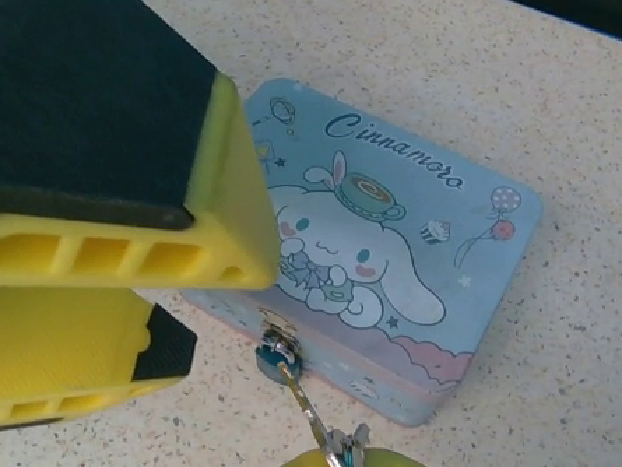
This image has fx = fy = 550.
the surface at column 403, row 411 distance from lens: 27 cm
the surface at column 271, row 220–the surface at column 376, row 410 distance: 21 cm
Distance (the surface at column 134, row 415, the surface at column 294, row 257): 13 cm
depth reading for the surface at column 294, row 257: 26 cm
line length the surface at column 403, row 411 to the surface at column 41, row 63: 24 cm
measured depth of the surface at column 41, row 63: 8 cm
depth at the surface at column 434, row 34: 47 cm
